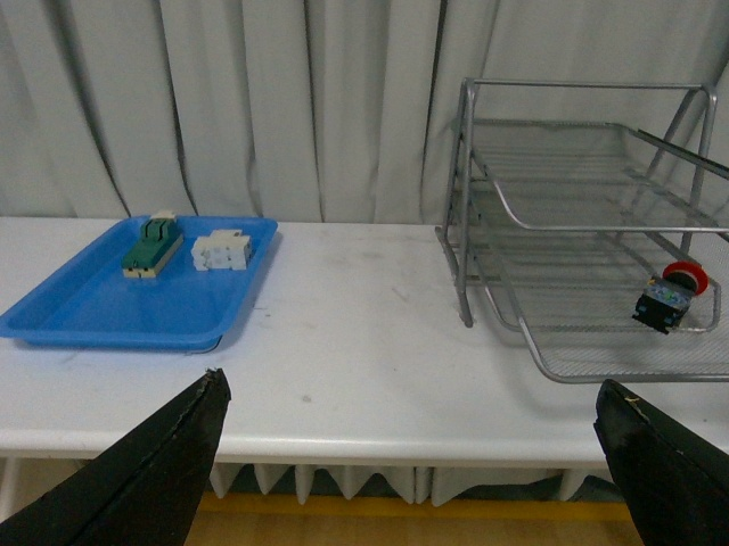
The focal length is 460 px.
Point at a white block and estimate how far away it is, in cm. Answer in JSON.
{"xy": [219, 248], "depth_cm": 64.7}
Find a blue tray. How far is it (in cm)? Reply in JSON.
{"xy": [101, 308], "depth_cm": 56.8}
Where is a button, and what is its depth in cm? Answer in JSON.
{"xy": [672, 299], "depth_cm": 39.3}
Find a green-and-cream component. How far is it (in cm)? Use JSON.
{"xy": [153, 243], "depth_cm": 67.0}
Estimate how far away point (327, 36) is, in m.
0.600
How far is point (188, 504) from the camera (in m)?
0.085
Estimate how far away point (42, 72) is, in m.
0.631
